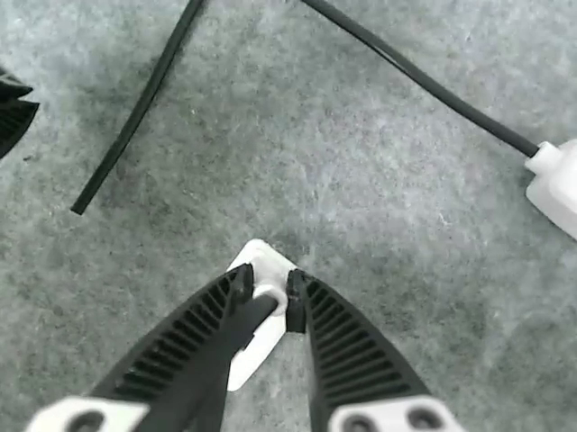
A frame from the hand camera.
How much distance separates the camera from the white outlet socket at x=556, y=184? In m, please. No need to be exact.
0.15 metres
Which is the more distant of the spot at pixel x=196, y=384 and the spot at pixel x=226, y=162?
The spot at pixel x=226, y=162
how far away is the spot at pixel x=73, y=253 from the camera in this shot
In m, please. No need to be exact.
0.17 metres
For the spot at pixel x=169, y=400 and the spot at pixel x=241, y=84, whose distance to the camera is larger?
The spot at pixel x=241, y=84
How far apart, point to point, are the spot at pixel x=196, y=384 and the white outlet socket at x=556, y=184? In m, please. No need to be exact.
0.15 metres
Depth reading at the spot at pixel x=385, y=73? In m, please. No need to be exact.
0.17 metres
